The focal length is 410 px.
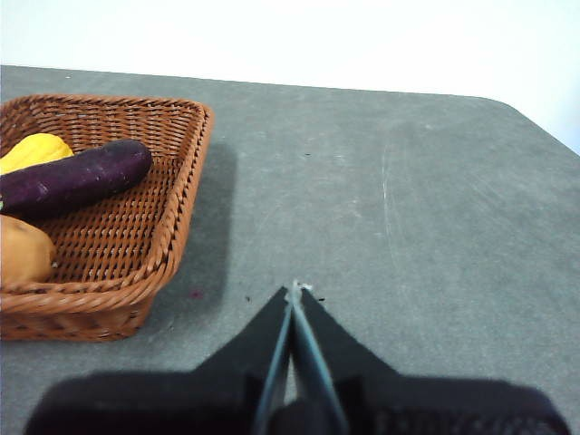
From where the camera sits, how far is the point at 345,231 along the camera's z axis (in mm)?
370

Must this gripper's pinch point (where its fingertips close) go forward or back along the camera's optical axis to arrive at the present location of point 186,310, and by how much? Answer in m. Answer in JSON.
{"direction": "forward", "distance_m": 0.144}

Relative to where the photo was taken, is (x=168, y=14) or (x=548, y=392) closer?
(x=548, y=392)

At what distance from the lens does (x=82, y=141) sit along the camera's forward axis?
0.42 m

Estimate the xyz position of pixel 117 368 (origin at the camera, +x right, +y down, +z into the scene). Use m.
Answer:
(-0.104, 0.088, 0.237)

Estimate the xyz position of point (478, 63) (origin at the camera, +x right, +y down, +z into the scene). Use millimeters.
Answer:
(313, -263, 709)

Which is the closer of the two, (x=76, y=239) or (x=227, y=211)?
(x=76, y=239)

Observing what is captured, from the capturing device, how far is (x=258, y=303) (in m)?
0.29

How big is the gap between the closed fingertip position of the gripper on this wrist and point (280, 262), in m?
0.20

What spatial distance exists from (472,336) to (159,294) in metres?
0.22

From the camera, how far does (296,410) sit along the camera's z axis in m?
0.10

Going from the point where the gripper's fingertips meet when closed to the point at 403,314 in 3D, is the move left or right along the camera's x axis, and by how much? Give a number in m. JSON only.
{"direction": "right", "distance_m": 0.076}

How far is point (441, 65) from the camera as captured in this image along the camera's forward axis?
709 mm

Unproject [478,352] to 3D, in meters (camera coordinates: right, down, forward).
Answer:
(0.119, 0.090, 0.270)

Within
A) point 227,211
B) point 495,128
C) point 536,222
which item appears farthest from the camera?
point 495,128

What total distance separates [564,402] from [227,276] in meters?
0.23

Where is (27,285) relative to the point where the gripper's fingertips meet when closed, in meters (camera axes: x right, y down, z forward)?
(-0.132, 0.008, 0.067)

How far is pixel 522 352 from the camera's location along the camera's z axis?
0.27 m

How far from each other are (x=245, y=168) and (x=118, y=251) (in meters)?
0.18

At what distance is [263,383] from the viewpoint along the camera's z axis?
0.246 feet

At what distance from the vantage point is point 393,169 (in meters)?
0.48

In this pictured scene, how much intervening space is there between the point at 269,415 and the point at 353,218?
0.31m

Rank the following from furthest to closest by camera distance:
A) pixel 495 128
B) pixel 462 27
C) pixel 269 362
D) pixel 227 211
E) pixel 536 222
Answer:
1. pixel 462 27
2. pixel 495 128
3. pixel 536 222
4. pixel 227 211
5. pixel 269 362

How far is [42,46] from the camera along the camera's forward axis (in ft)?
2.17

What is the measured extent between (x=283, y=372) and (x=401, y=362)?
0.577 ft

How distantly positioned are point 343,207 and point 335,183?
0.155ft
